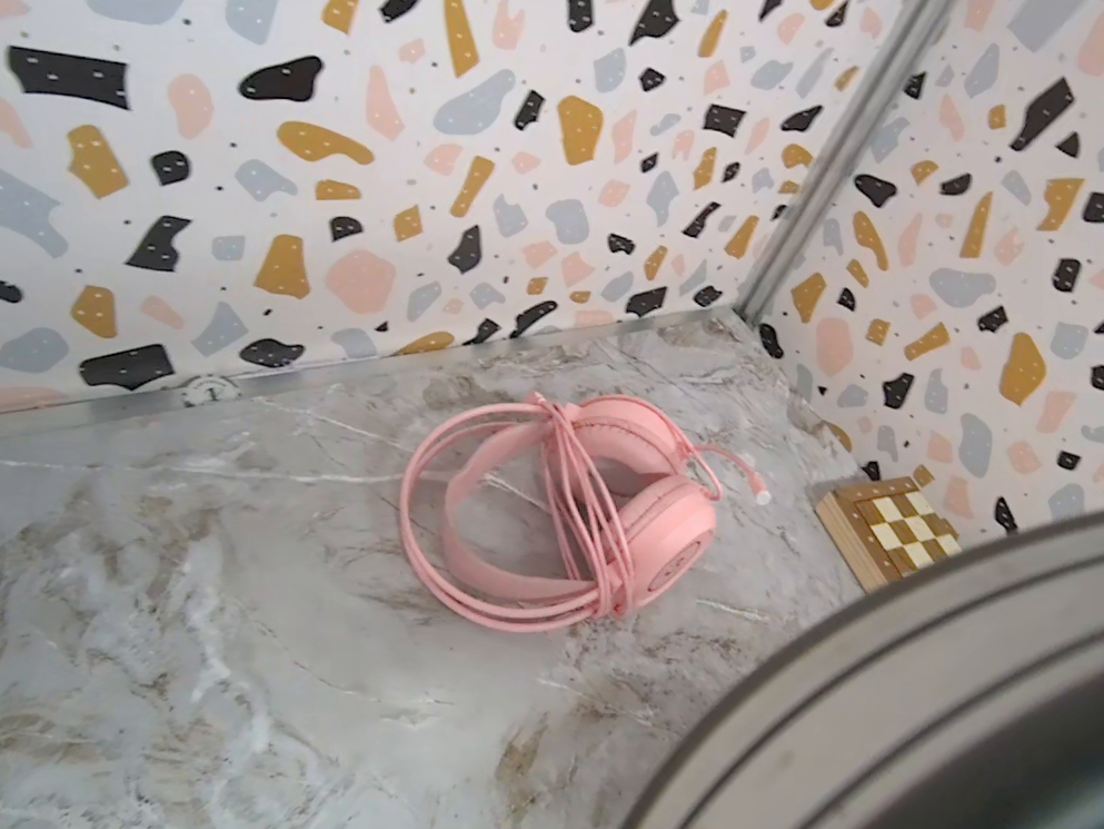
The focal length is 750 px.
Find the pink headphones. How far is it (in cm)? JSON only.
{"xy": [627, 550], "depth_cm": 51.2}
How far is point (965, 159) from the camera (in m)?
0.72
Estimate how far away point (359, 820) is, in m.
0.43
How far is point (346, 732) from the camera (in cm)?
45.4
